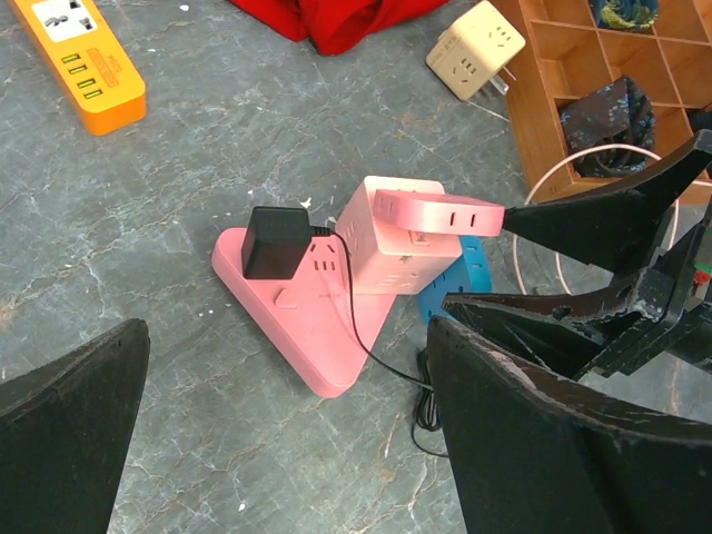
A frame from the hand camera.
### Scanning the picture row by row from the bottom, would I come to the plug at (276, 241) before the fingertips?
no

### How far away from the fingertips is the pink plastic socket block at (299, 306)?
17.4 cm

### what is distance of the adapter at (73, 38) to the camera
34.2 cm

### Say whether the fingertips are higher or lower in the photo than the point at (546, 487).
higher

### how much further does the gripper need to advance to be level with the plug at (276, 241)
11.2 cm

